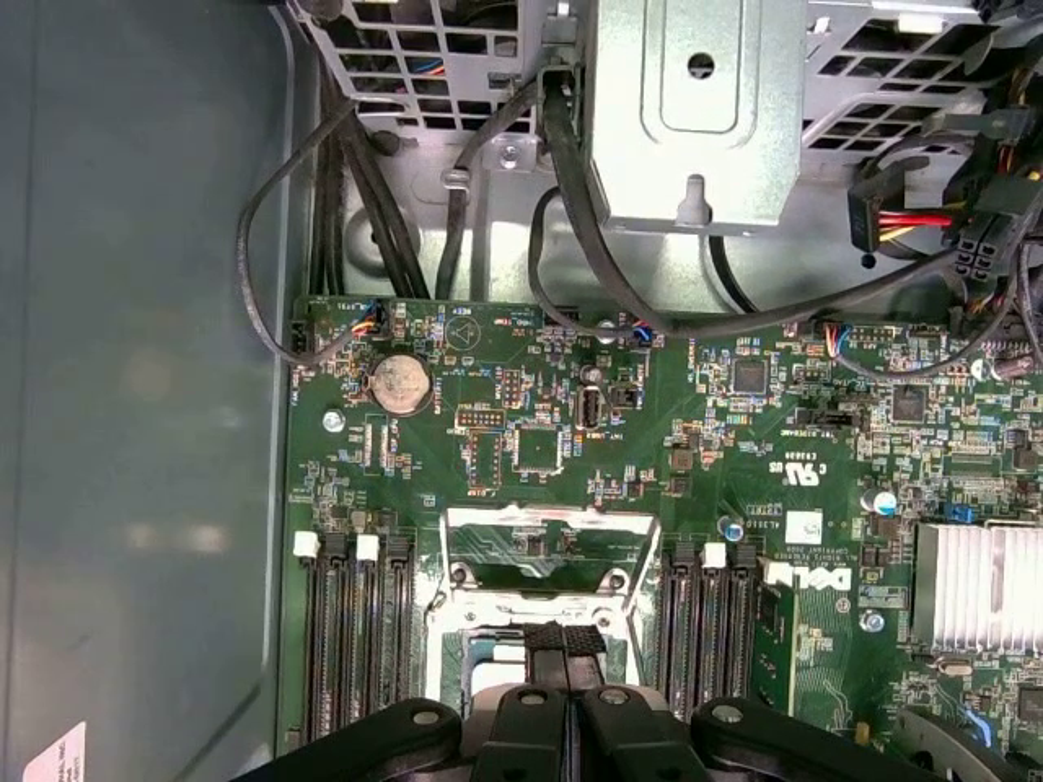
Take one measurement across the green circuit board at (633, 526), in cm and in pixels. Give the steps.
Actual span: about 22.5 cm
Edge pixels: (285, 524), (914, 528)
Apparent span = sqrt((914 - 285)^2 + (528 - 524)^2) = 629 px
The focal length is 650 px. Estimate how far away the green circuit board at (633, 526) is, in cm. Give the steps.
Depth = focal length * actual span / apparent span = 650 * 22.5 / 629 = 23.3 cm
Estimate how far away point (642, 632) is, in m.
0.227
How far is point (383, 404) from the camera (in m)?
0.221
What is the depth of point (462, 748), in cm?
10.2
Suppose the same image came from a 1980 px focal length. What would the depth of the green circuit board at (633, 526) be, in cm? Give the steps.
Depth = focal length * actual span / apparent span = 1980 * 22.5 / 629 = 70.8 cm
